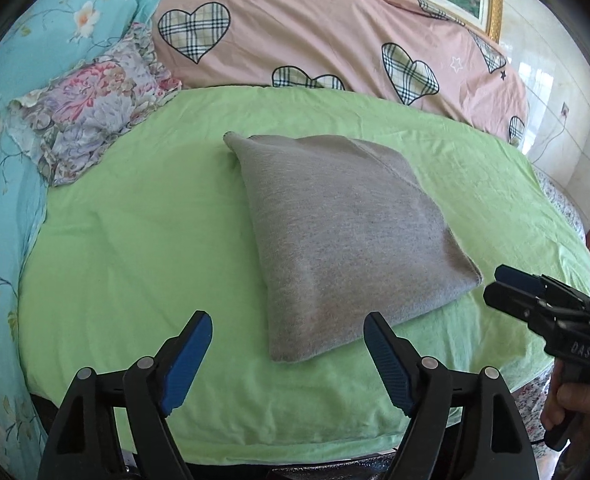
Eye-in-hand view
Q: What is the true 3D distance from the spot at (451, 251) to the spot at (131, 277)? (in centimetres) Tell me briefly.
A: It comes to 32.0 cm.
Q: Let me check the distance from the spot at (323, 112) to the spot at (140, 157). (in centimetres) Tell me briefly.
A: About 39.0 cm.
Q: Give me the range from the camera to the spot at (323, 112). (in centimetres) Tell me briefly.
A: That's 47.9 cm.
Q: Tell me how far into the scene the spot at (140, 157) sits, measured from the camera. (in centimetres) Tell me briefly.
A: About 33.0 cm from the camera.
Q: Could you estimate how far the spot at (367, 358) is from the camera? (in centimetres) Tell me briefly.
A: Roughly 17.1 cm from the viewpoint.
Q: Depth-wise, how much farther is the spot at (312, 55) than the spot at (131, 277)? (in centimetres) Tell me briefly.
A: 28.8 cm behind.
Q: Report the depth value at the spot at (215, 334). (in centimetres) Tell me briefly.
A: The camera is 17.0 cm from the spot at (215, 334).
